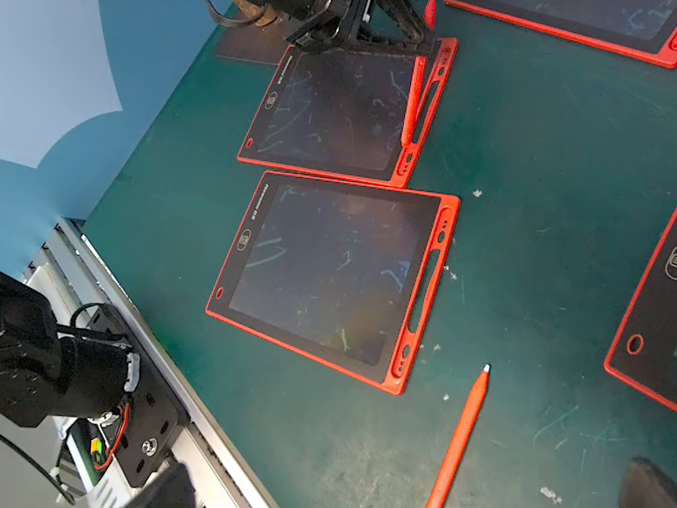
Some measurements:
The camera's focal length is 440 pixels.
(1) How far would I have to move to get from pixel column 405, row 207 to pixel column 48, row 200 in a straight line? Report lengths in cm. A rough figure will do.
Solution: Roughly 54 cm in a straight line.
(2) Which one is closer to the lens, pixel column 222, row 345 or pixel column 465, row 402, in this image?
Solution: Pixel column 465, row 402 sits closer.
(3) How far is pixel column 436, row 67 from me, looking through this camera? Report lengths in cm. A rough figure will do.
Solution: The camera is 40 cm from pixel column 436, row 67.
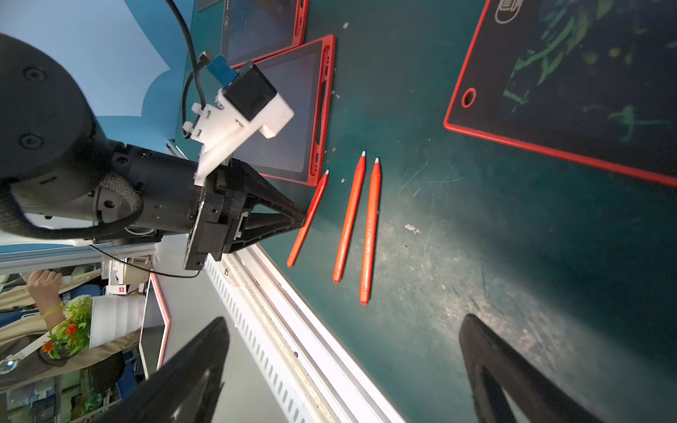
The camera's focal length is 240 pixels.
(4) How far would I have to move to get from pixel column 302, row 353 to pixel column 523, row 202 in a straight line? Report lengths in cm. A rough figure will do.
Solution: Roughly 25 cm in a straight line.
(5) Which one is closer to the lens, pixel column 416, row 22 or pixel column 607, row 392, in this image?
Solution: Pixel column 607, row 392 sits closer.
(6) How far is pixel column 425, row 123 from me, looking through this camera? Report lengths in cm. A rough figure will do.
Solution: The camera is 18 cm from pixel column 425, row 123.
